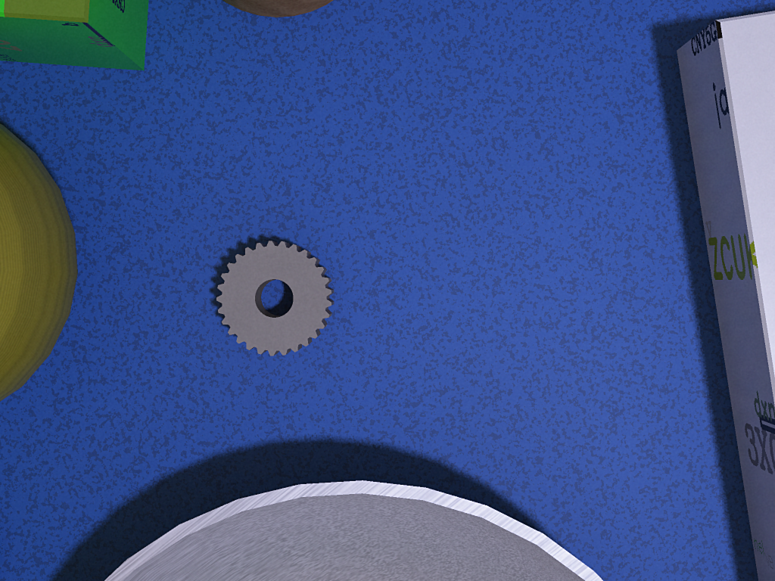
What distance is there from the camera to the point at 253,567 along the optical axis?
286 mm

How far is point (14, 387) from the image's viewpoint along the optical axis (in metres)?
0.26

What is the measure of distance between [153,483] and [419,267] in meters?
0.09

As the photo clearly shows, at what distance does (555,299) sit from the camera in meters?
0.30

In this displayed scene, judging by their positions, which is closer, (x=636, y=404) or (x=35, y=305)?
(x=35, y=305)

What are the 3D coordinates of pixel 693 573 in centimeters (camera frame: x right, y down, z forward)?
(8.2, 7.6, 30.2)

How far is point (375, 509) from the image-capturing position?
272mm

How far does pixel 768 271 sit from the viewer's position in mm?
264

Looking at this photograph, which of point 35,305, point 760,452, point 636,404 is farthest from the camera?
point 636,404

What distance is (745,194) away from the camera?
26.4 centimetres

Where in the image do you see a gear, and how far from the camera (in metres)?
[252, 309], 0.287 metres

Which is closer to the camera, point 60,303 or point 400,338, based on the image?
point 60,303

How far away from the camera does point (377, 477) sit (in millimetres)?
302

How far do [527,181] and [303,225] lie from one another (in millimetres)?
61

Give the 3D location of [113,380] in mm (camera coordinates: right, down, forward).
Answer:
(-74, 24, 301)

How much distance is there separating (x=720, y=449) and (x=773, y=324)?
0.167 feet

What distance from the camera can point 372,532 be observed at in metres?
0.28
